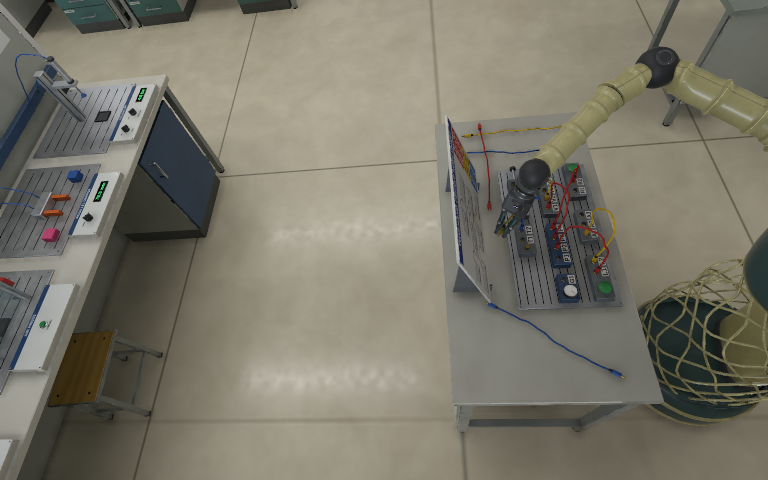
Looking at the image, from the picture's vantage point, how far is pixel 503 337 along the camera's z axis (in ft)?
4.727

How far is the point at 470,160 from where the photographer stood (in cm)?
169.7

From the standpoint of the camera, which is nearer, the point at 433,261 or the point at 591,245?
the point at 591,245

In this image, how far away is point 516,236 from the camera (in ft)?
5.185

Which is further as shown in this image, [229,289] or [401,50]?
[401,50]

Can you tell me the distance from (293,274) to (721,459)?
7.323ft

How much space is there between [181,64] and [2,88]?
1868 millimetres

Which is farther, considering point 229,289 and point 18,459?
point 229,289

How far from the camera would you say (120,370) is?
2.420m

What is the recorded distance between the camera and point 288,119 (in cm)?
325.9

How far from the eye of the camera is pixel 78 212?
1.932m

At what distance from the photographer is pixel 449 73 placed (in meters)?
3.284

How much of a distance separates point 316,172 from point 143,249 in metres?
1.226

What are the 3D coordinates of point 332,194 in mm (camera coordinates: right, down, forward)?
(-337, -298, 2848)

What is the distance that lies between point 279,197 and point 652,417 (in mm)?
2384

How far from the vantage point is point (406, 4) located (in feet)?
12.450

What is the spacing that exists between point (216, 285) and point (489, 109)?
7.070 ft

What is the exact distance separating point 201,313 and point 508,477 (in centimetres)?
183.4

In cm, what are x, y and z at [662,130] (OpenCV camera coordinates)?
(176.9, -69.6, 276.4)

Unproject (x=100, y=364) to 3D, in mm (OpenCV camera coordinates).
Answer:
(-1307, 574, 2006)

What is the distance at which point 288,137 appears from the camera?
316.4 centimetres

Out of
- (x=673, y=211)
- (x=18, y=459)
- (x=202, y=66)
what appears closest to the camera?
(x=18, y=459)

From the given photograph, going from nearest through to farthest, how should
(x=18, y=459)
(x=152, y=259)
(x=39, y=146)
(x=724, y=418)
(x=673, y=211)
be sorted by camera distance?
(x=18, y=459), (x=724, y=418), (x=39, y=146), (x=673, y=211), (x=152, y=259)
